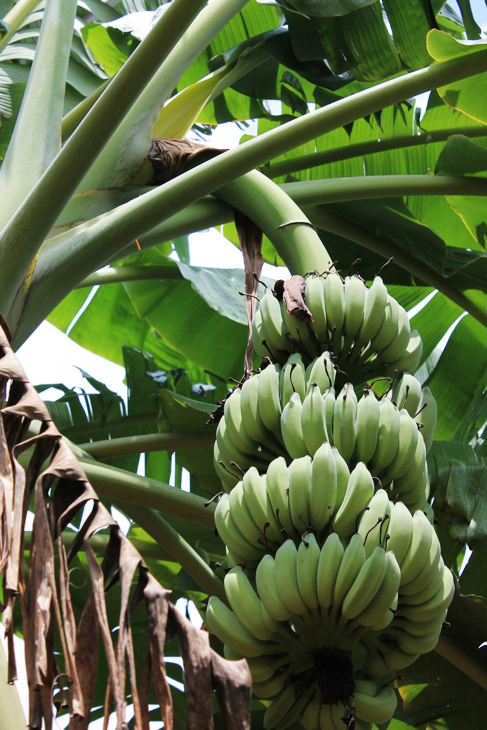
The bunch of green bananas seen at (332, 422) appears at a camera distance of 1.8 meters.
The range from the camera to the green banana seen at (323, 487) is 1.7 meters.
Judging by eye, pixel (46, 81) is 2.2 meters from the camera.
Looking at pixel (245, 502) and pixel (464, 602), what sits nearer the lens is pixel (245, 502).
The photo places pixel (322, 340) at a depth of 2.0 meters.
